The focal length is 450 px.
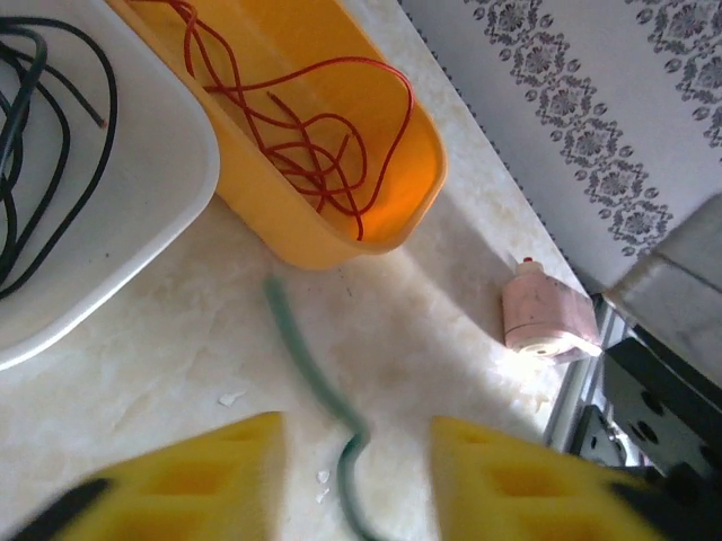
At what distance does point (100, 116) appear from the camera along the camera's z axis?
218 millimetres

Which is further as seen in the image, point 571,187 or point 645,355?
point 571,187

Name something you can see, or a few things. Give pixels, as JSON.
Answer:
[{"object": "red cable", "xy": [317, 148]}, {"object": "green cable", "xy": [296, 344]}]

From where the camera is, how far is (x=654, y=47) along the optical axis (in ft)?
1.515

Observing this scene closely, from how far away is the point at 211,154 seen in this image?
7.98 inches

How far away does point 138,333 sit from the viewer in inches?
8.64

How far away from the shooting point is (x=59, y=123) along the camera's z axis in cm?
22.2

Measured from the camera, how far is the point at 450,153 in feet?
1.530

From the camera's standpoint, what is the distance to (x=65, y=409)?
0.191 metres

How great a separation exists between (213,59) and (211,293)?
16.9cm

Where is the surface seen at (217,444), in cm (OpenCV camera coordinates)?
(-2.3, 2.9, 7.6)

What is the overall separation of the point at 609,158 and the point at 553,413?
32.0 cm

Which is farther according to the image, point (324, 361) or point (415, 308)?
point (415, 308)

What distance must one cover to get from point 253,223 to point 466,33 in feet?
1.475

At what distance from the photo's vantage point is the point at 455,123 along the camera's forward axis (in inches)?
19.45

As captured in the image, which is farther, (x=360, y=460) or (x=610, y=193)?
(x=610, y=193)

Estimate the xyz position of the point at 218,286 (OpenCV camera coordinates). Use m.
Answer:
(-0.078, 0.007, 0.255)

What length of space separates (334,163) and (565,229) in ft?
1.330
